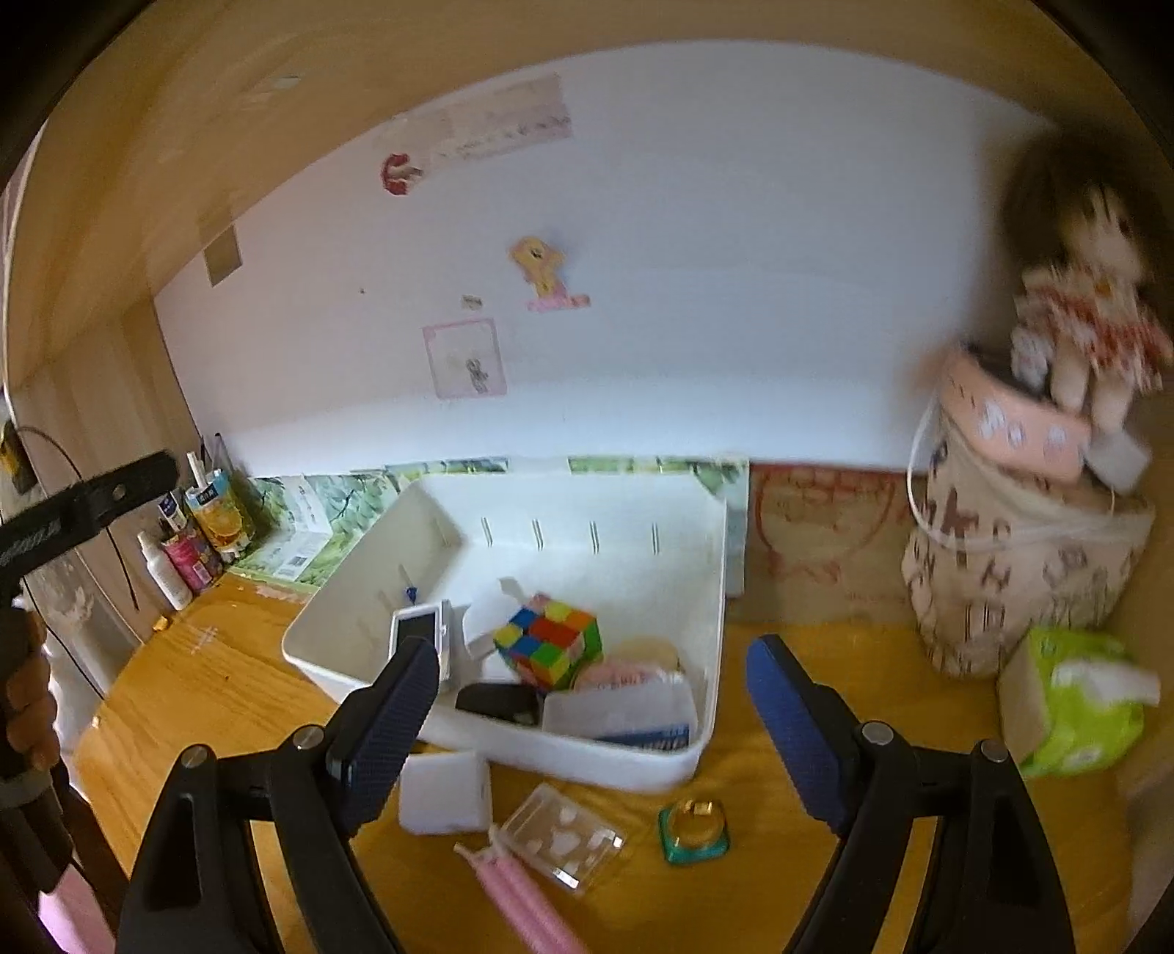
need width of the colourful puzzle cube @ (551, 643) 2.6 inches
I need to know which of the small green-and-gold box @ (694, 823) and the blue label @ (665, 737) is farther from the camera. the blue label
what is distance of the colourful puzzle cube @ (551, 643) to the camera 11.8 inches
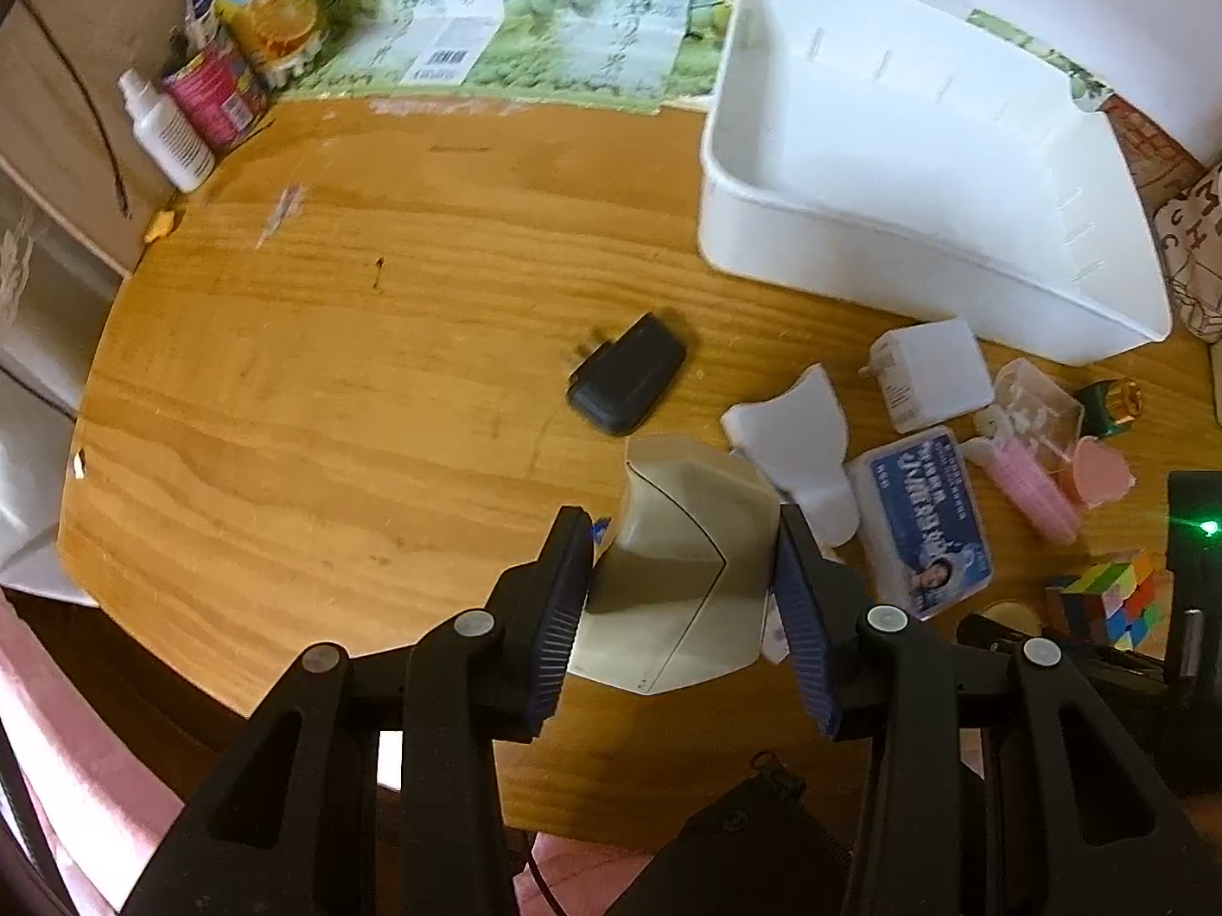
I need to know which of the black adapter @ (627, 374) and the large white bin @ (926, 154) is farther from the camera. the large white bin
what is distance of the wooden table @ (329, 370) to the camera 10.3 inches
